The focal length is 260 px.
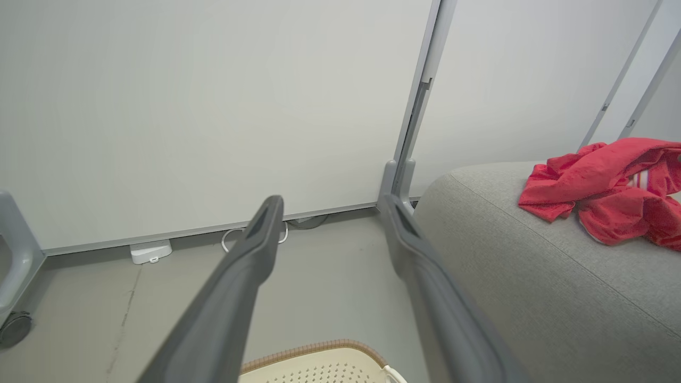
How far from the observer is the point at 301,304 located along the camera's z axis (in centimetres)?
63.7

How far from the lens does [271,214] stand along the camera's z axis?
92mm

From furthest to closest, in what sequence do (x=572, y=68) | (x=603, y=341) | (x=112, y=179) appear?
(x=572, y=68), (x=112, y=179), (x=603, y=341)

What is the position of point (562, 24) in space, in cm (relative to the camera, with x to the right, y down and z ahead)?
(75.5, -54.3, 84.3)

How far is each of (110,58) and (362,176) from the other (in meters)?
0.673

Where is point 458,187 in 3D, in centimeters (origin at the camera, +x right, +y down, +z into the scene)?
(25.8, 0.9, 56.5)

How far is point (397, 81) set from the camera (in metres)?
0.733

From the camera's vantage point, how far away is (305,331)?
57.9 centimetres

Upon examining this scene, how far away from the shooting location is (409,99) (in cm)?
78.0

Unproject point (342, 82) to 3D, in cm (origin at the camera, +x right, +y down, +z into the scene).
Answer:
(0.5, -26.2, 67.0)

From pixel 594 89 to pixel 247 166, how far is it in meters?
1.478

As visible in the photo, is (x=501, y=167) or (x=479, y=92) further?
(x=479, y=92)

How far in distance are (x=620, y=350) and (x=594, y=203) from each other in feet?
0.689

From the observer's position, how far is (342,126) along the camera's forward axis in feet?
2.408

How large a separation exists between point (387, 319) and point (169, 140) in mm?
660

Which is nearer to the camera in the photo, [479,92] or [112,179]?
[112,179]

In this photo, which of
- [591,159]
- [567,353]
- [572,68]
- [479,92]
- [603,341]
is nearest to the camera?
[603,341]

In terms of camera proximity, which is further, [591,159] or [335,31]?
[335,31]

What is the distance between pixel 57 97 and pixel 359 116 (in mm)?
656

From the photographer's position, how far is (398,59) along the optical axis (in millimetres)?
701

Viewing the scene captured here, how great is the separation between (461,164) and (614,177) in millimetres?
633

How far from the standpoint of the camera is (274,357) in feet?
1.232

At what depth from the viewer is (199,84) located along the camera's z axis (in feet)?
1.793
